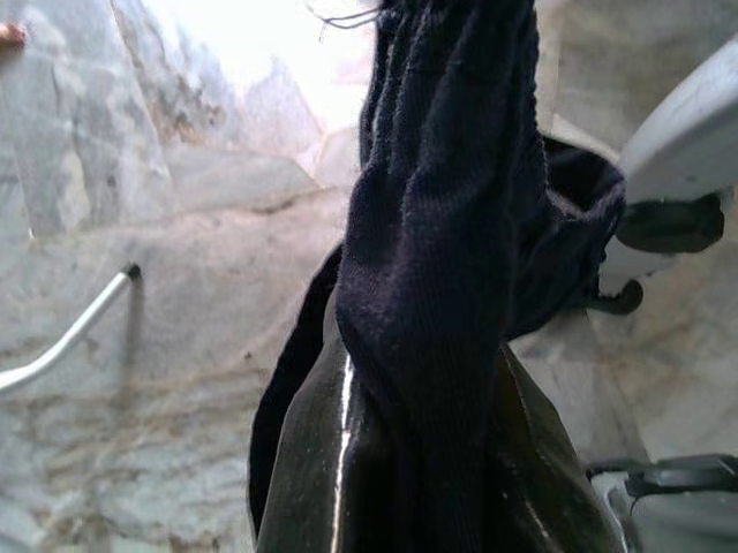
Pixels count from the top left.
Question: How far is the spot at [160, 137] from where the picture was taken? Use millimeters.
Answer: 969 mm

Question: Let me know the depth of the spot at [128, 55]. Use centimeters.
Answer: 105.6 cm

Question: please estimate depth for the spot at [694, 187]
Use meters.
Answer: 0.366 m

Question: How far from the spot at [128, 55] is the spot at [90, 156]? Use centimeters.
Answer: 26.1 cm

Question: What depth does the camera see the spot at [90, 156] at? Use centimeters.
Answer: 98.2 cm

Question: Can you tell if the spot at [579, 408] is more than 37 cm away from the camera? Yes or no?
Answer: yes

